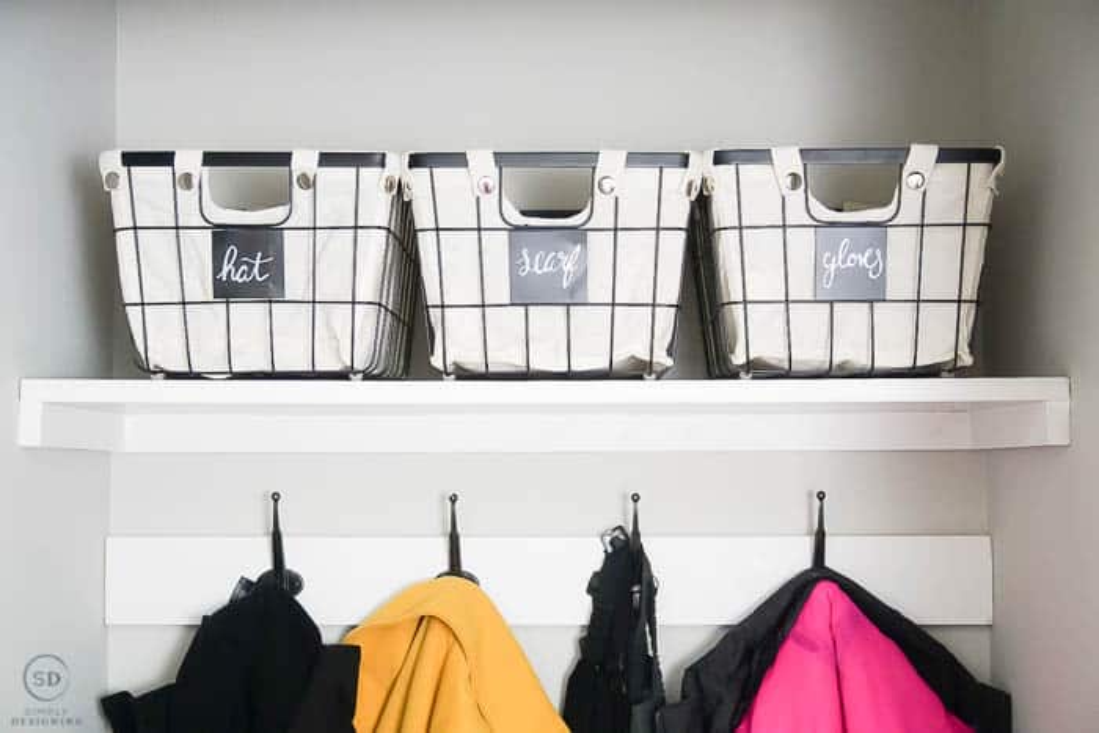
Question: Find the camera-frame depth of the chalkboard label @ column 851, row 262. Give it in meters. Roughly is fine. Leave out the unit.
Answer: 1.6

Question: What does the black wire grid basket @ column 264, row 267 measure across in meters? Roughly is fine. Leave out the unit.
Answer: 0.3

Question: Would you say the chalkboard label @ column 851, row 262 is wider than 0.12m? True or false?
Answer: false

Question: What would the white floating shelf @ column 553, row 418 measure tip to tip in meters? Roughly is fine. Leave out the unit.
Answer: 1.1

